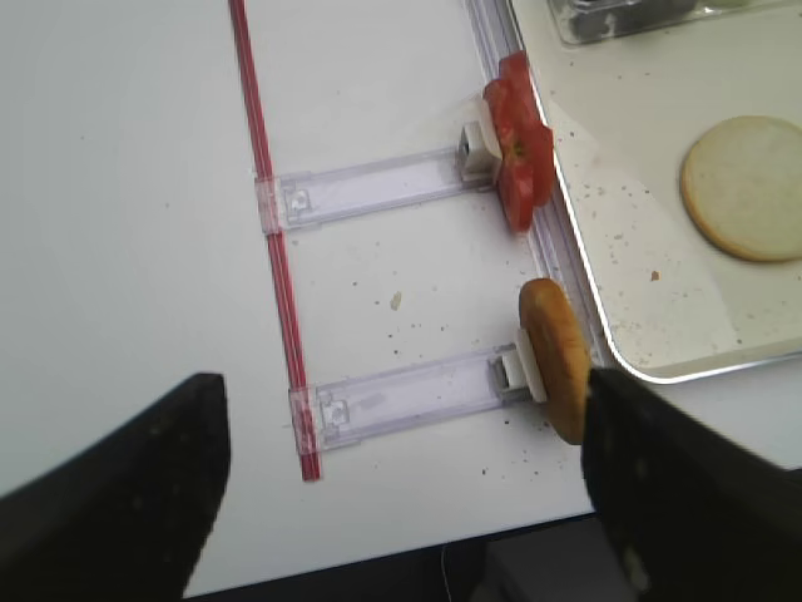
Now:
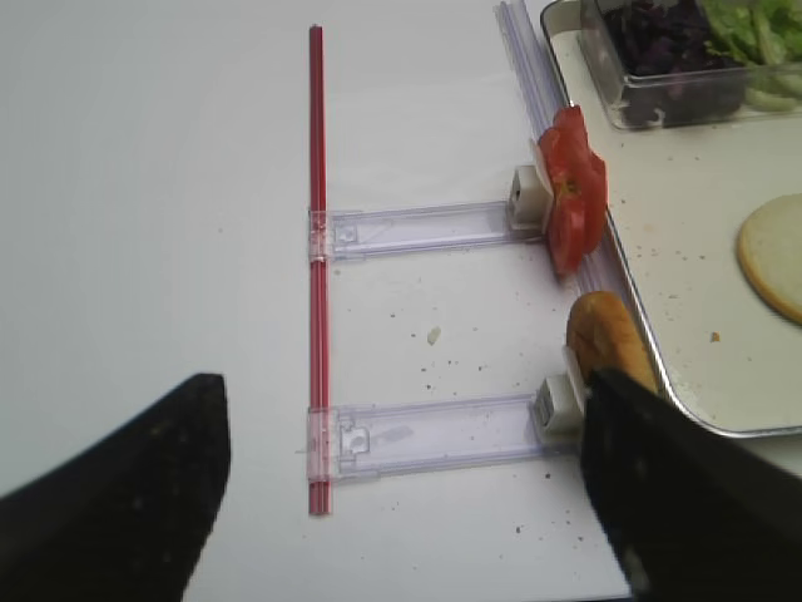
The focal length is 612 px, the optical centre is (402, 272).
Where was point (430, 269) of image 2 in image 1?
[386, 229]
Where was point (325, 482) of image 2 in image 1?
[313, 453]
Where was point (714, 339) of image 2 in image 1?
[654, 278]
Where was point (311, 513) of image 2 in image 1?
[304, 479]
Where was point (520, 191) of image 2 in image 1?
[469, 147]
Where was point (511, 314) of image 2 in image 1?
[468, 270]
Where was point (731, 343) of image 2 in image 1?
[669, 280]
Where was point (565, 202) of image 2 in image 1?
[514, 169]
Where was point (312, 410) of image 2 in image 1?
[293, 390]
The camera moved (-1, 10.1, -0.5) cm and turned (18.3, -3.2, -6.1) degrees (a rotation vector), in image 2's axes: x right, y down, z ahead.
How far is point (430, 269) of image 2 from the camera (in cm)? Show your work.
Same point in image 1: (386, 229)
Lens distortion: small
Without the rotation = (386, 229) rotated by (-18.3, 3.2, 6.1) degrees = (415, 428)
Parallax in y = 428 - 269 = 159 px
Pixels from centre = 428 - 272 = 156 px
Depth = (focal length * move down - pixels from centre * move ahead) / parallax = (612 * 10.1 - 156 * (-0.5)) / 159 = (6181.2 - (-78)) / 159 = 6259.2 / 159 = 39.4 cm
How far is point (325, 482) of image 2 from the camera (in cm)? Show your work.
Same point in image 1: (313, 453)
Lens distortion: small
Without the rotation = (313, 453) rotated by (-18.3, 3.2, 6.1) degrees = (303, 683)
Parallax in y = 683 - 482 = 201 px
Pixels from centre = 683 - 272 = 411 px
Depth = (focal length * move down - pixels from centre * move ahead) / parallax = (612 * 10.1 - 411 * (-0.5)) / 201 = (6181.2 - (-205.5)) / 201 = 6386.7 / 201 = 31.8 cm
